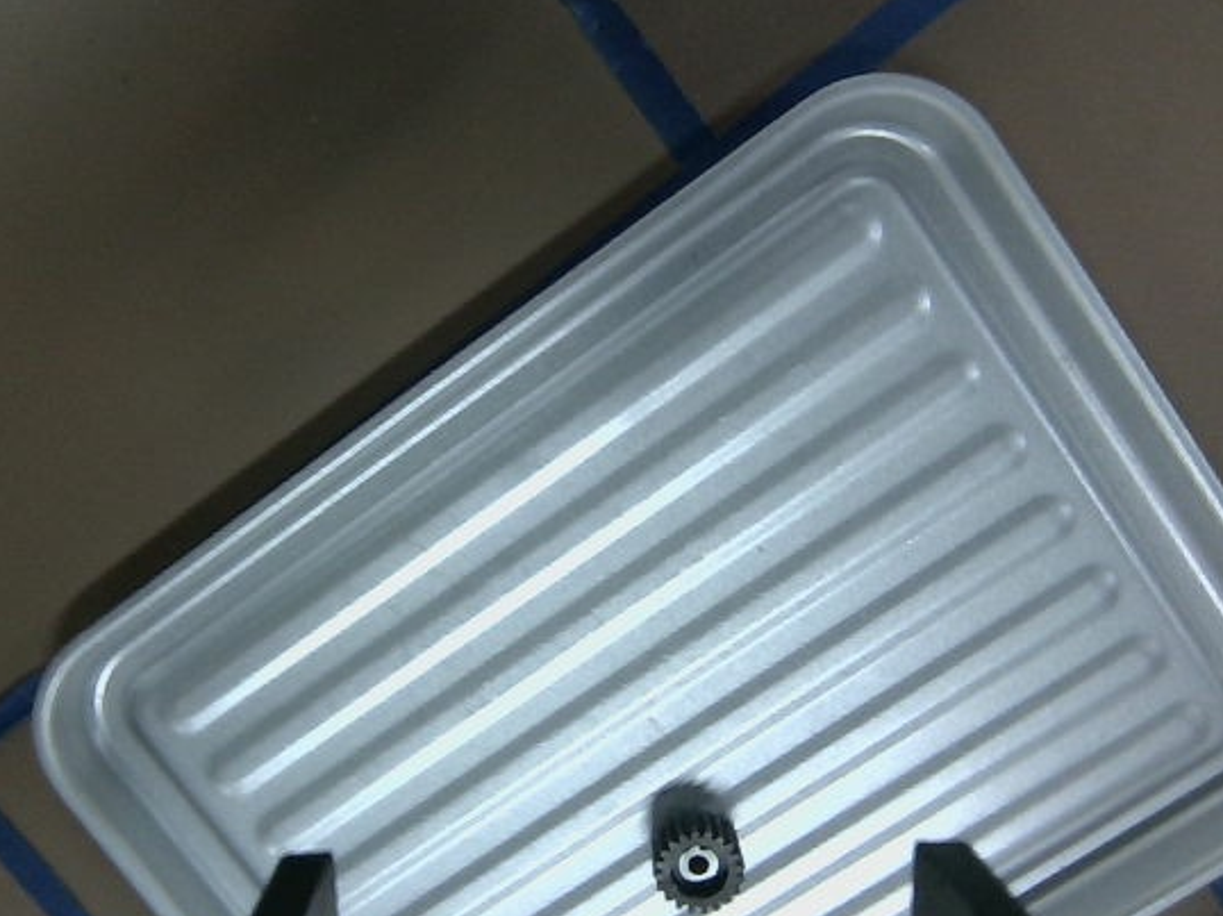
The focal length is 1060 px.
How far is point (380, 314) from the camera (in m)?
0.245
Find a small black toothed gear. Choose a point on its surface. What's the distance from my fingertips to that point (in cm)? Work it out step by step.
Where the fingertips would meet: pixel (618, 883), depth ≈ 16.0 cm
Small black toothed gear: pixel (696, 842), depth ≈ 25.7 cm
Ahead = object depth − fingertip depth = 25.7 − 16.0 = 9.7 cm
Right of the fingertips ≈ 2.6 cm
Down from the fingertips ≈ 2.5 cm
Straight-line distance = √(ahead² + right² + down²) = √(9.7² + 2.6² + 2.5²) = 10.3 cm
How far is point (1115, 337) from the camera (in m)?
0.231
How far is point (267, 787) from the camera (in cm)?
26.6
